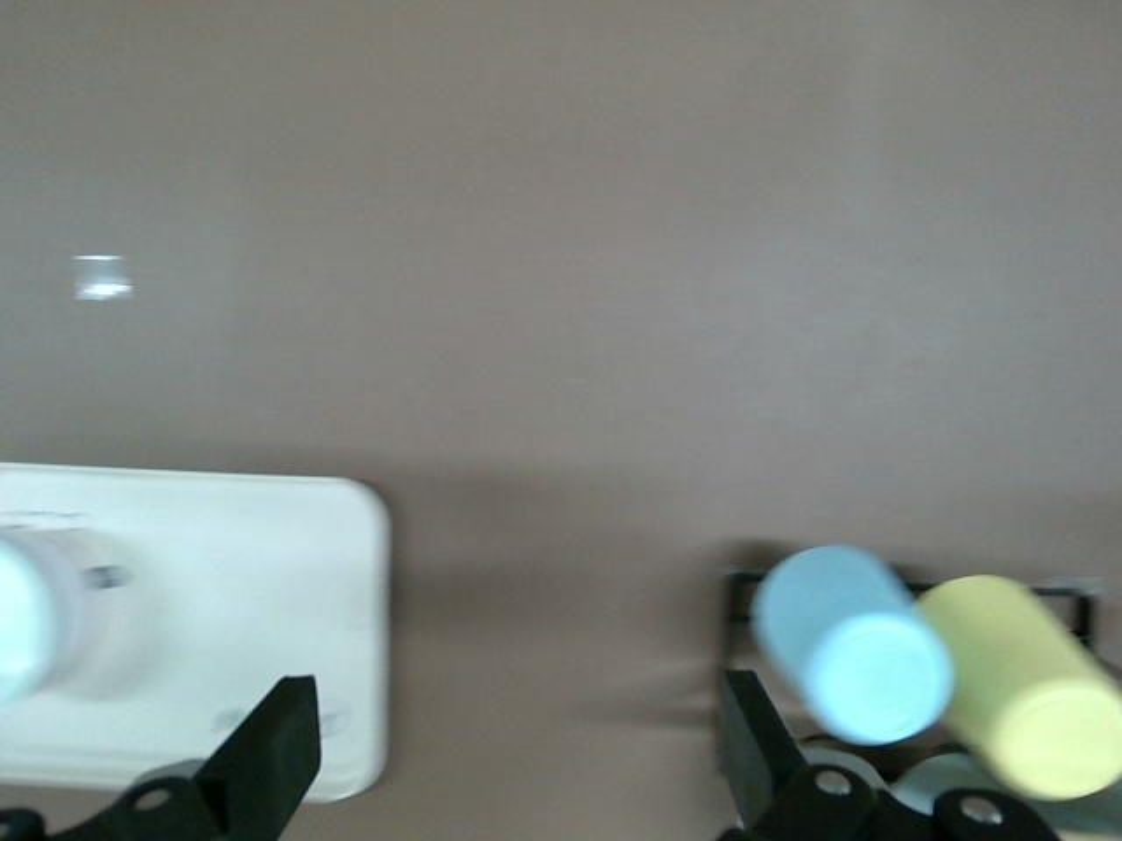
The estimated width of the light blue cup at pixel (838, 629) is 6.5 centimetres.
